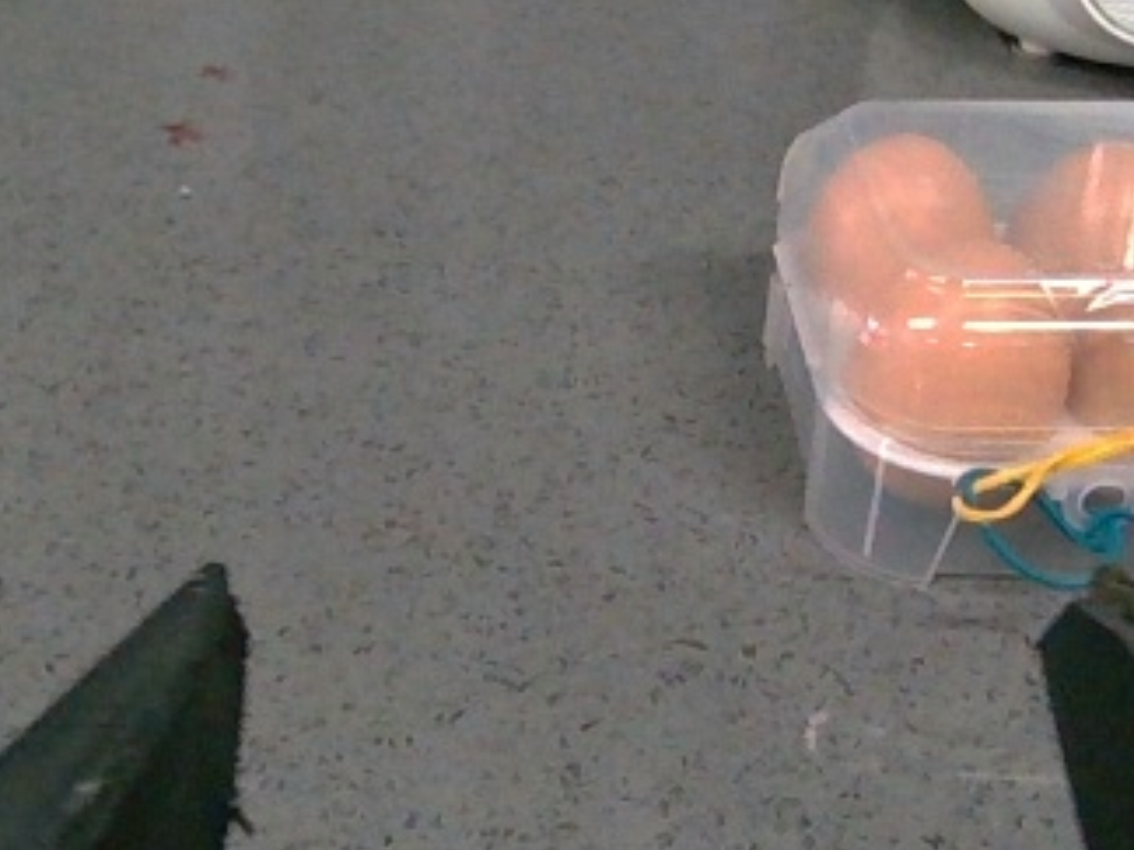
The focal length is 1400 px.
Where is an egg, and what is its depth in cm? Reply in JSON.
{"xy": [957, 362], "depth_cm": 25.8}
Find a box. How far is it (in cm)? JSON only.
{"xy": [1013, 281], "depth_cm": 26.0}
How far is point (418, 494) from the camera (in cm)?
29.3
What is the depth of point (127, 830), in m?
0.076
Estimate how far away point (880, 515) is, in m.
0.270
